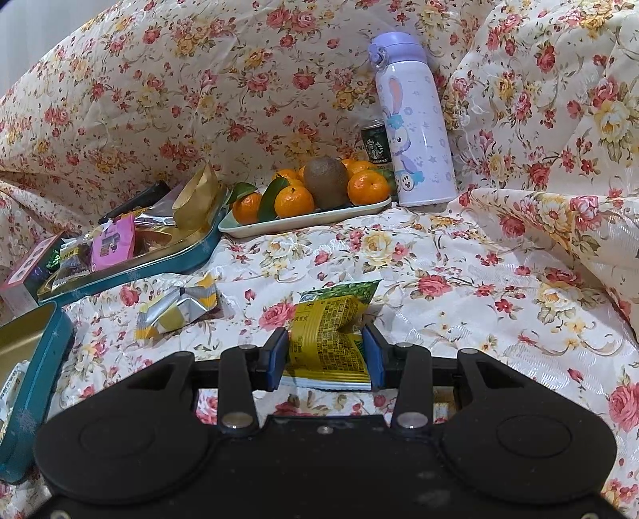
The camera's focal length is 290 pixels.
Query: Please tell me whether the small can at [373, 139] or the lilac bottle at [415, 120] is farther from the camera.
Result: the small can
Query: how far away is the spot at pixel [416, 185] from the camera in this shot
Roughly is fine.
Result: about 0.28 meters
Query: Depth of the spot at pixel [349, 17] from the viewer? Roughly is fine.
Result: about 0.26 meters
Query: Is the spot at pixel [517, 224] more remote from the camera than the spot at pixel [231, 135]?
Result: no
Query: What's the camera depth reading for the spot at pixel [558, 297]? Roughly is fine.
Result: about 0.15 meters
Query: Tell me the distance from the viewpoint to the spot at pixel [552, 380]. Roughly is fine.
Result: about 0.10 meters
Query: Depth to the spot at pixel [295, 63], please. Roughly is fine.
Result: about 0.30 meters
